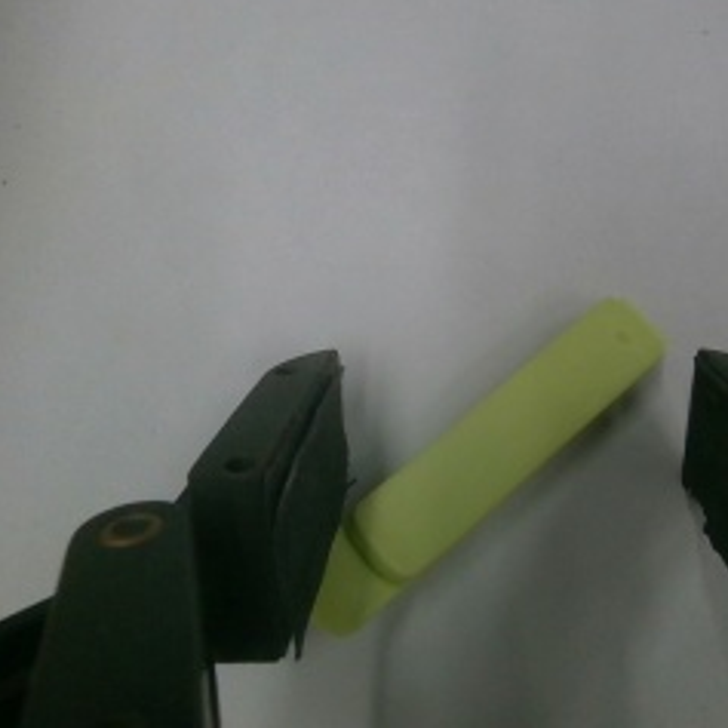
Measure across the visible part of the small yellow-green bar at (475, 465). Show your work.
True span ≈ 1.3 cm
Edges: (446, 432), (505, 499)
Span in pixels = √((505 − 446)² + (499 − 432)²) = 89 px
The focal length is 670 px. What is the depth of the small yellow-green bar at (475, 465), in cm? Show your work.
Depth = focal length × true span / span in pixels = 670 × 1.3 / 89 = 9.8 cm
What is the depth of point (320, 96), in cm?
12.8
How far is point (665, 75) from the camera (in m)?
0.13
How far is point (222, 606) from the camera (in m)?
0.06
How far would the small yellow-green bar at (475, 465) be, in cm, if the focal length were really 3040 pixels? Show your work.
Depth = focal length × true span / span in pixels = 3040 × 1.3 / 89 = 44.4 cm
